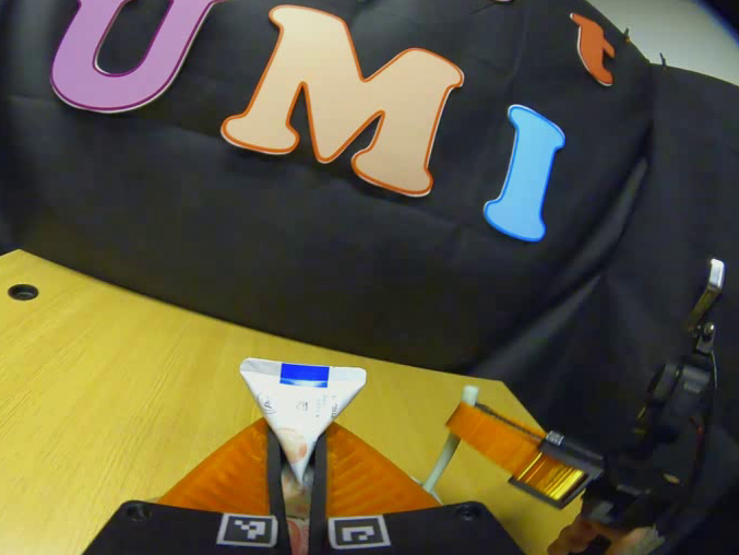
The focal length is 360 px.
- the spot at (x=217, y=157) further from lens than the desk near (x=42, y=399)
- Yes.
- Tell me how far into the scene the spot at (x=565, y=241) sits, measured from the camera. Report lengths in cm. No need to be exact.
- About 64 cm.
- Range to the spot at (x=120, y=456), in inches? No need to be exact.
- 9 in.
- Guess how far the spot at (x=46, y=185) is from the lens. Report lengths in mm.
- Looks like 375 mm.
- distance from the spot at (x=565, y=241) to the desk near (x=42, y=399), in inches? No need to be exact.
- Somewhere around 35 in.
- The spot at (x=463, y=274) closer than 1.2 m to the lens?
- Yes.
